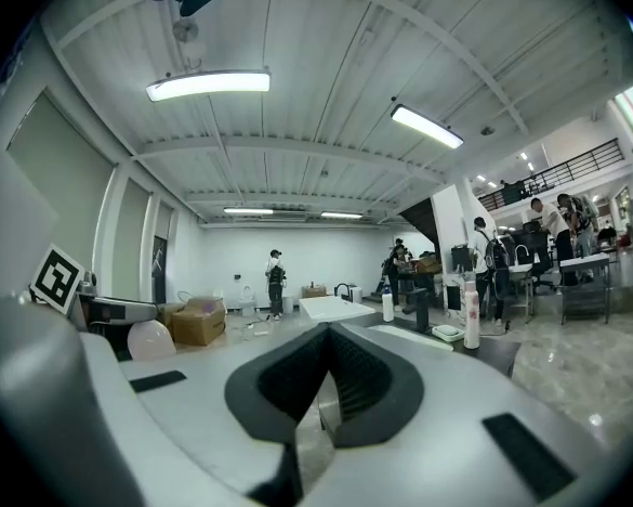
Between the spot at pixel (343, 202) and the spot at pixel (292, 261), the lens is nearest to the spot at pixel (343, 202).
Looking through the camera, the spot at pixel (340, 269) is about 5.77 m away.
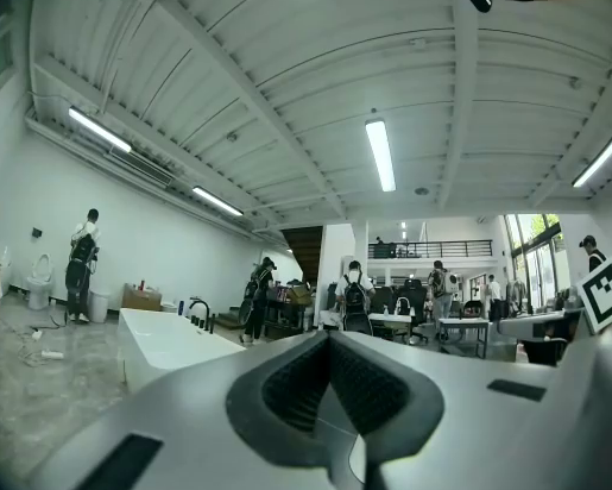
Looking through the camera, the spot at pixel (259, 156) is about 2.70 m away.
